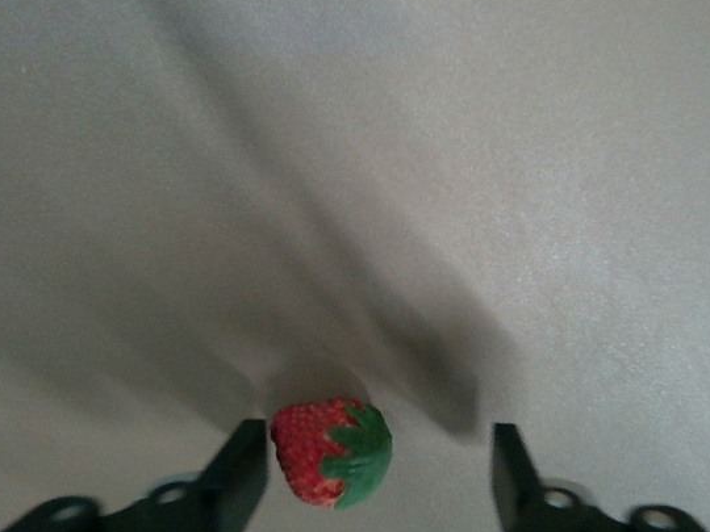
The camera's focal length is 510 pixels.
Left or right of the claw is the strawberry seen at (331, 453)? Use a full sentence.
To line up with the strawberry seen at (331, 453), the gripper must shift left.

